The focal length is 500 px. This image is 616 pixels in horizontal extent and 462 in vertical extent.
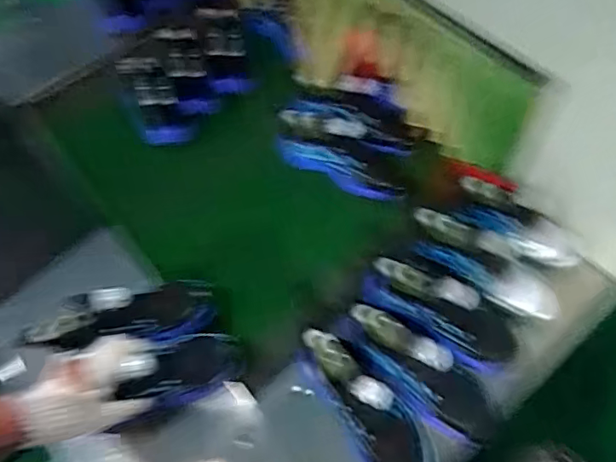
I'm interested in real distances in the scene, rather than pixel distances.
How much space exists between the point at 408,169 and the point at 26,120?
0.761 m

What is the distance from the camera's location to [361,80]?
87.2cm

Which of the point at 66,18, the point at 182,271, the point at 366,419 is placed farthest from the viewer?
the point at 66,18

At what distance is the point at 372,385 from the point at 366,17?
0.584 metres

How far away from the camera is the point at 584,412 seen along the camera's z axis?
1.315m

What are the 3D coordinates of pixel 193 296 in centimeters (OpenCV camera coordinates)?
(-17.2, 9.8, 76.7)

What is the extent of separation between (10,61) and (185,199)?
56.3 centimetres

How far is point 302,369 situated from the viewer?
725 millimetres

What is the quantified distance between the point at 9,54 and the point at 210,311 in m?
0.841

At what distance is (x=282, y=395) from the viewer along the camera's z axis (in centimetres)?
73.0

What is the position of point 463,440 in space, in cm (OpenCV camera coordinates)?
(20.3, 27.2, 64.3)

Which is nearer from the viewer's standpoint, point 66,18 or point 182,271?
point 182,271

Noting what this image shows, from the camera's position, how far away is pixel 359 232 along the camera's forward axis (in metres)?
0.889

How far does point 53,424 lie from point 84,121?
2.115 ft

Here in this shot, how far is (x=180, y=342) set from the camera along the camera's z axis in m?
0.732

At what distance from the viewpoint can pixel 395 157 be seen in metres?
0.890

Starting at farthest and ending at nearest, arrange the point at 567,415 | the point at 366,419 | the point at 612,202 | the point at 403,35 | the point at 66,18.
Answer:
1. the point at 567,415
2. the point at 66,18
3. the point at 403,35
4. the point at 612,202
5. the point at 366,419

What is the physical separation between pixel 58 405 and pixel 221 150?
1.809 feet

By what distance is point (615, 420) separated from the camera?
1.283 metres

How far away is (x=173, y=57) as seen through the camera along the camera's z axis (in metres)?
0.953

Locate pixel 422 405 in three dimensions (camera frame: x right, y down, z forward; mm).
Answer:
(148, 225, 642)

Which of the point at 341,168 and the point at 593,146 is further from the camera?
the point at 341,168
